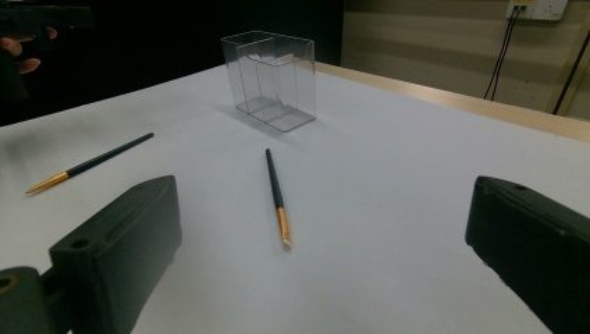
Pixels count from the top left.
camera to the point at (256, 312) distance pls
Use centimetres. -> 19.2 cm
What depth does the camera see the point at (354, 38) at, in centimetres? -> 159.3 cm
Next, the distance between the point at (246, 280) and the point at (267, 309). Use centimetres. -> 2.7 cm
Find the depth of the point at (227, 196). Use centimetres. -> 28.9 cm
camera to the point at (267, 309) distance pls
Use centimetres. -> 19.3 cm
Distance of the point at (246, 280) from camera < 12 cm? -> no
